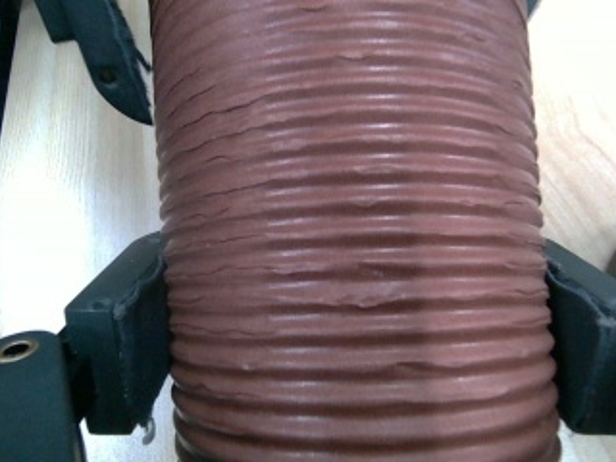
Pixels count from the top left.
Which is nearer to us in this shot, the point at (x=47, y=266) or the point at (x=179, y=62)?
(A) the point at (x=179, y=62)
(B) the point at (x=47, y=266)
Answer: A
Length of the straight line joining the point at (x=203, y=384) and the point at (x=343, y=439)?
Answer: 2.3cm
For the point at (x=557, y=208) and the point at (x=58, y=434), how much farther from the camera is the first?
(A) 14.8cm
(B) 30.6cm
Answer: A
9.8cm: is the point at (x=203, y=384) farther than that from the camera?
(A) No
(B) Yes
Answer: A
